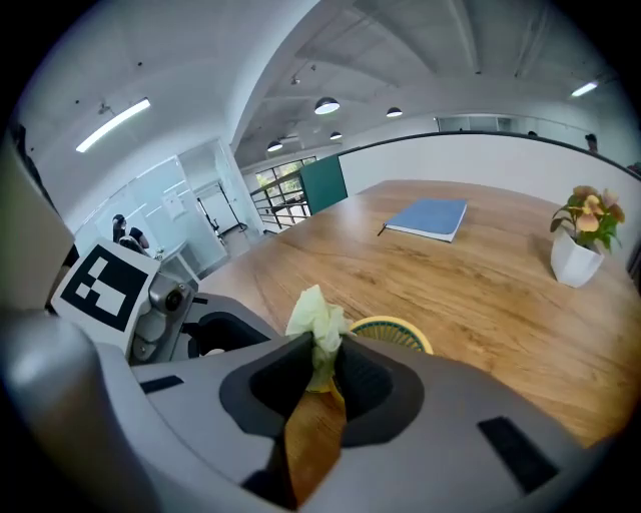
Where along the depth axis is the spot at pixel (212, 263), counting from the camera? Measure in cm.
292.3 centimetres.
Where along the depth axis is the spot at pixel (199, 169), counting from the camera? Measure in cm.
332.8 centimetres.
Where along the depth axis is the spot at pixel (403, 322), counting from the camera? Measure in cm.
11.4 centimetres.
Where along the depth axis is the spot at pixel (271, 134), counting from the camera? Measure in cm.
418.5 centimetres.
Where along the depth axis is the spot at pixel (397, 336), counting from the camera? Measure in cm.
11.4 centimetres.
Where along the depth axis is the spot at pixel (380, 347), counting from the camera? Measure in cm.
7.9 centimetres.
